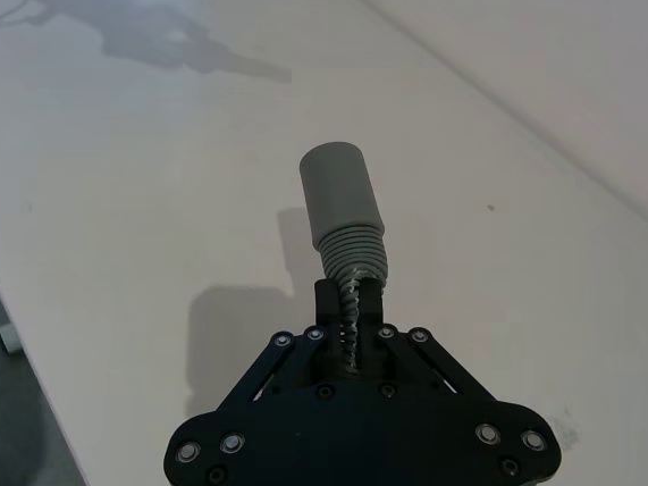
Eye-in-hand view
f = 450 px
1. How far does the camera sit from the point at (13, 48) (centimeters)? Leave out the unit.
36.1
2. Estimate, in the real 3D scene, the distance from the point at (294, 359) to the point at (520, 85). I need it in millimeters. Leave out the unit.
531
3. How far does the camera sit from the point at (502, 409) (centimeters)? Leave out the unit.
11.1
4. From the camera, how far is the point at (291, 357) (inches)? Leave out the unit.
5.7
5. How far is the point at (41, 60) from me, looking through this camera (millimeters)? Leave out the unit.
361
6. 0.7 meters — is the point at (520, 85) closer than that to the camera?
Yes
